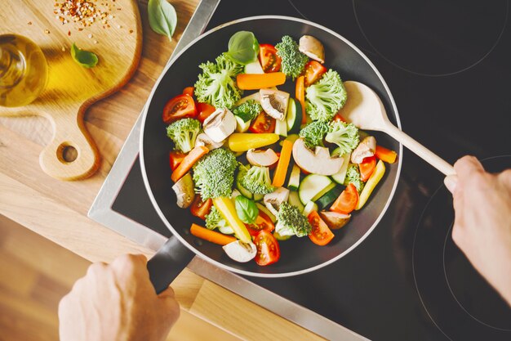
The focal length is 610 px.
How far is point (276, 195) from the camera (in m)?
0.666
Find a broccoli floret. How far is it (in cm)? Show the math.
Position in the image: (219, 83)
Edges: (213, 105), (224, 54)
Span in the image = sqrt((224 - 213)^2 + (105 - 54)^2) = 52 px
Real span ≈ 5.7 cm
Distance = focal length * real span / span in the image = 610 * 5.7 / 52 = 66.9 cm
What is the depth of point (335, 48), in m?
0.670
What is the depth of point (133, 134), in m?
0.676
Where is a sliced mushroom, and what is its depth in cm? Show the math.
Position in the image: (316, 159)
Edges: (293, 150), (339, 169)
Span in the image = sqrt((339 - 293)^2 + (169 - 150)^2) = 50 px
Real span ≈ 5.5 cm
Distance = focal length * real span / span in the image = 610 * 5.5 / 50 = 67.1 cm
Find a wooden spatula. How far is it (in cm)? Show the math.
Position in the image: (379, 121)
Edges: (344, 86), (451, 174)
Span in the image = sqrt((451 - 344)^2 + (174 - 86)^2) = 139 px
Real span ≈ 14.9 cm
Distance = focal length * real span / span in the image = 610 * 14.9 / 139 = 65.4 cm
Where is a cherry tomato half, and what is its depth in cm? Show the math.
Position in the image: (266, 249)
Edges: (264, 230), (268, 264)
Span in the image = sqrt((268 - 264)^2 + (264 - 230)^2) = 34 px
Real span ≈ 3.7 cm
Distance = focal length * real span / span in the image = 610 * 3.7 / 34 = 66.4 cm
